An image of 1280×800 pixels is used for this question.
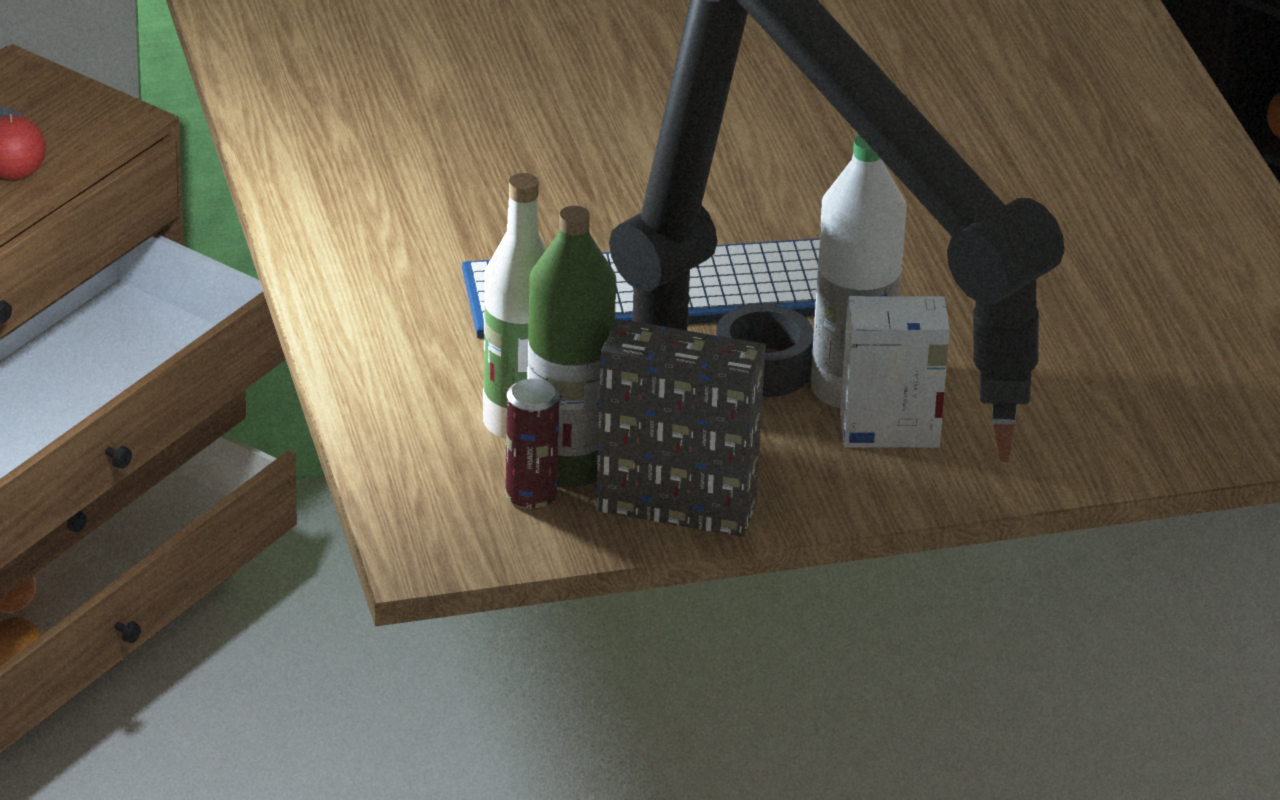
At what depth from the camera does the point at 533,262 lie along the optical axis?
4883 millimetres

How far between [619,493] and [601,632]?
1309 millimetres

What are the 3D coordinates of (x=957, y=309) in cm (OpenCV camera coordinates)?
(34.7, -9.9, 521.4)

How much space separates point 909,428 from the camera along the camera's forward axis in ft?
16.379

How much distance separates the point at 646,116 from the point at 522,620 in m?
0.931

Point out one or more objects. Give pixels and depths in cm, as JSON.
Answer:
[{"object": "box", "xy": [894, 371], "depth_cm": 494.8}]

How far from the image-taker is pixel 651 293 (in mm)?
4955

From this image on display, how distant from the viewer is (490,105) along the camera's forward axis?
551.7 cm

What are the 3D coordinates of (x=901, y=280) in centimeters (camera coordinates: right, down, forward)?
(28.8, -13.2, 525.6)

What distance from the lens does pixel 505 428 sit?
16.379ft

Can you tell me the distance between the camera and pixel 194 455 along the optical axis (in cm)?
598.7

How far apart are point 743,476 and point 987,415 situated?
0.354 m

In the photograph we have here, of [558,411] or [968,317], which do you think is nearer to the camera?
[558,411]

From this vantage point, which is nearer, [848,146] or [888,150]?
[888,150]

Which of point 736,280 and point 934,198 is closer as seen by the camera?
point 934,198

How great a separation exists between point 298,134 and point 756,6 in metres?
0.964

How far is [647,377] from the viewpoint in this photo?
15.710 ft

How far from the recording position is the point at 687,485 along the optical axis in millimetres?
4855
